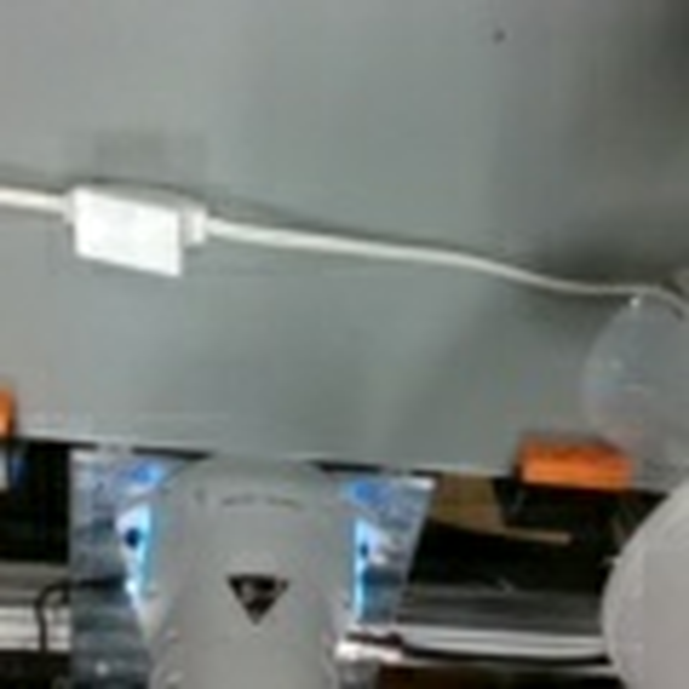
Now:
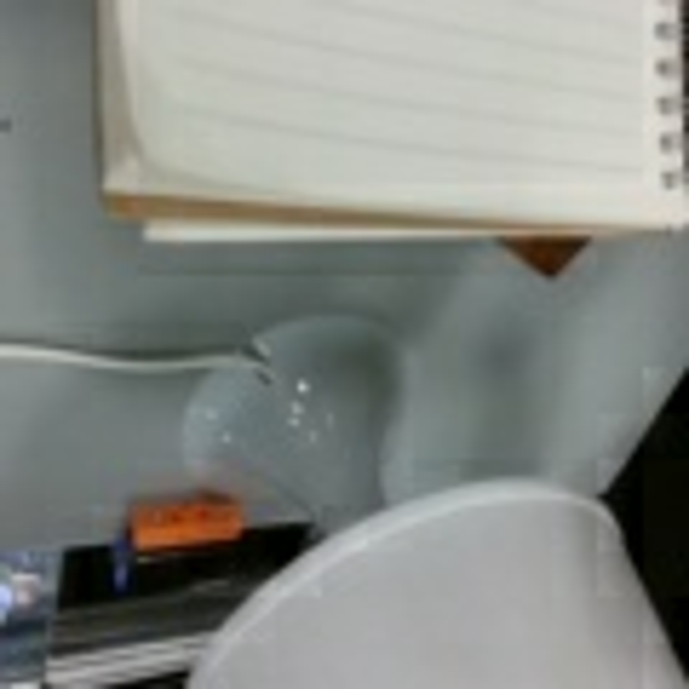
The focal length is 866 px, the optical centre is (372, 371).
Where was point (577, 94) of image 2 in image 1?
out of view
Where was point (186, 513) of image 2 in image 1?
[575, 455]
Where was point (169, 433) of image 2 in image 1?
[573, 366]
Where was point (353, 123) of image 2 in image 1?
out of view
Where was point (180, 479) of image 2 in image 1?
[574, 419]
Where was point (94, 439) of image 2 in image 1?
[505, 361]
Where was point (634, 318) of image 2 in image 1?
out of view
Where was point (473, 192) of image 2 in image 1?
out of view
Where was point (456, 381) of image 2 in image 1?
out of view
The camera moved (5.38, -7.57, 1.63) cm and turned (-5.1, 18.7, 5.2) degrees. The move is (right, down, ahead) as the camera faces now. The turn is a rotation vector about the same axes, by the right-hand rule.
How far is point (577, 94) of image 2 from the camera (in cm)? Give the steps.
In image 1: out of view, so can't triangulate
Depth ≈ 18.8 cm
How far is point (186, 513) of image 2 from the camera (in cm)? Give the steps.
In image 1: (575, 455)
Lens distortion: small
Without the rotation = (575, 455) rotated by (5.1, -18.7, -5.2) degrees = (292, 371)
Disparity in y = 371 − 513 = -142 px
Pixels from centre = 371 − 371 = 0 px
Depth = (focal length × move down − pixels from centre × move ahead) / disparity = (866 × (-7.57) − 0 × 1.63) / (-142) = (-6555.62 − 0) / (-142) = -6555.62 / (-142) = 46.2 cm
